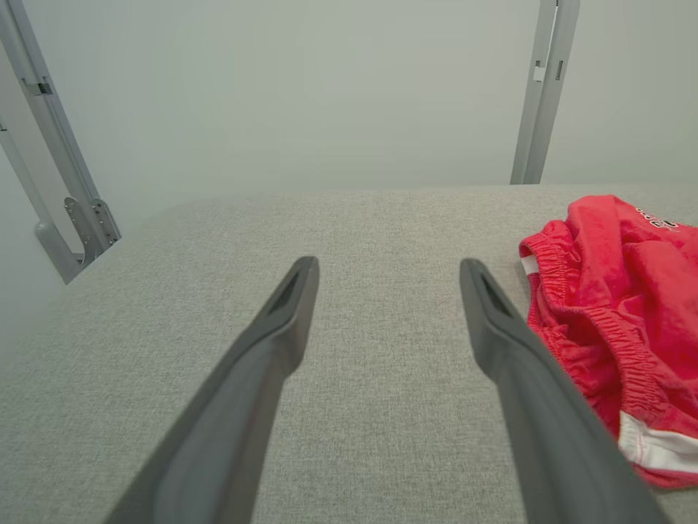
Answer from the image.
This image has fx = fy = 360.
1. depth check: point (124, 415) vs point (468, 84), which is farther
Point (468, 84)
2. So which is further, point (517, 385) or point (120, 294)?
Point (120, 294)
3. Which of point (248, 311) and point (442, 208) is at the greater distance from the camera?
Point (442, 208)
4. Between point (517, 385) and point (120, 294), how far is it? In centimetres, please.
36 centimeters
